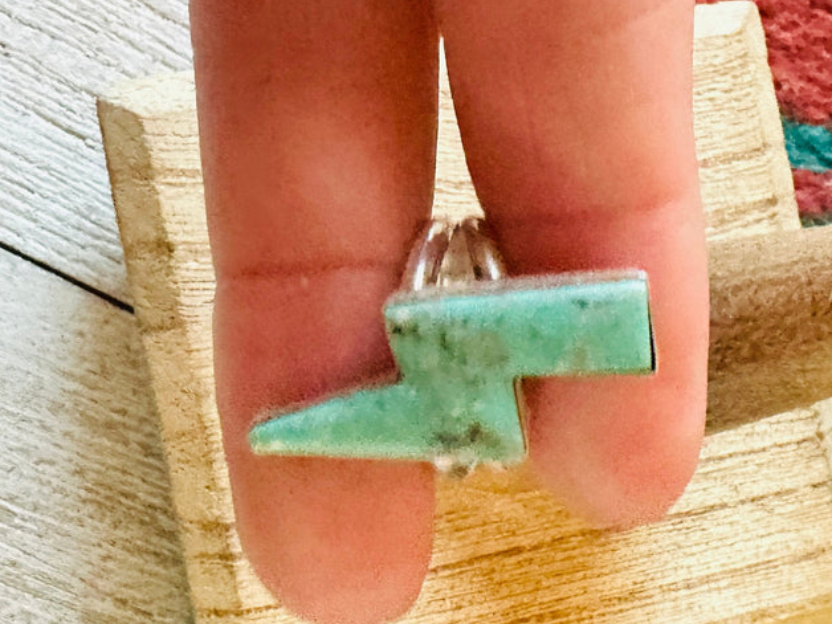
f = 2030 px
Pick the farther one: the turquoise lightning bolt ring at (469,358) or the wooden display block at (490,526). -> The wooden display block
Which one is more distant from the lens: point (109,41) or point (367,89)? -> Point (109,41)
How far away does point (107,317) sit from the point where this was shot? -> 8.9 in
